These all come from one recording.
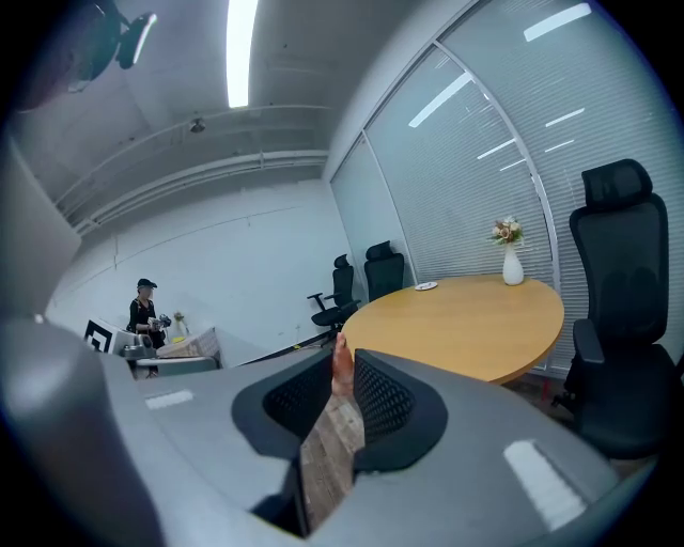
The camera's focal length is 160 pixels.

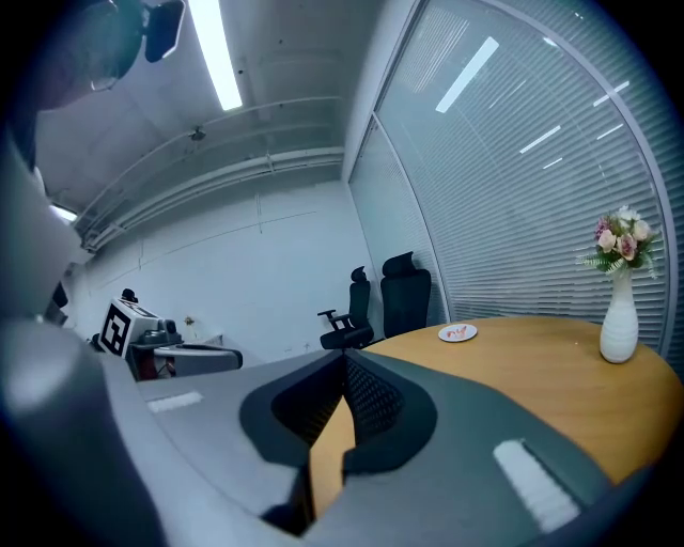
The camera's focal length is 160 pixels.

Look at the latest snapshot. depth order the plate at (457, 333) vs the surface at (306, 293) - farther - The surface at (306, 293).
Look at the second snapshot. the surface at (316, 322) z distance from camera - 2.02 m.
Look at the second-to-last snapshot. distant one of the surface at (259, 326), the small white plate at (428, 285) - The surface at (259, 326).
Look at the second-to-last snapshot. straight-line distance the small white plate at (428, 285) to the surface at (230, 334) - 2.44 m.
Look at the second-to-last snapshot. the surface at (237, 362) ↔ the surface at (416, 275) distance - 2.56 m.
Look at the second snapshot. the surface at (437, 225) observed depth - 0.87 m.
